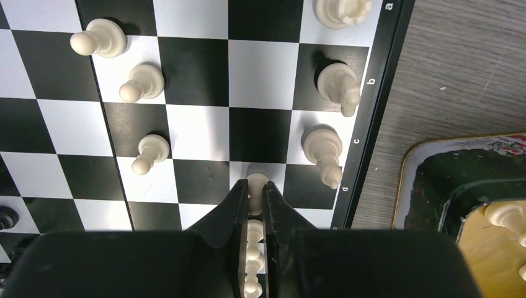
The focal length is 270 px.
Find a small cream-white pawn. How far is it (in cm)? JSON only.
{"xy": [503, 213], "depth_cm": 17.0}
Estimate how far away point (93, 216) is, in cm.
17.0
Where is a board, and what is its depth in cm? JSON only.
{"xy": [238, 52], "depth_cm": 12.1}
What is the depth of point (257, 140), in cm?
14.3
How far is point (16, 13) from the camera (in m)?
0.115
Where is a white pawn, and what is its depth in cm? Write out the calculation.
Position in the image: (101, 40)
Opposite edges: (72, 35), (125, 40)
Span in the image = √((125 - 72)² + (40 - 35)²) = 53 px
Physical span ≈ 2.1 cm
Depth = focal length × physical span / span in the image = 270 × 2.1 / 53 = 10.7 cm
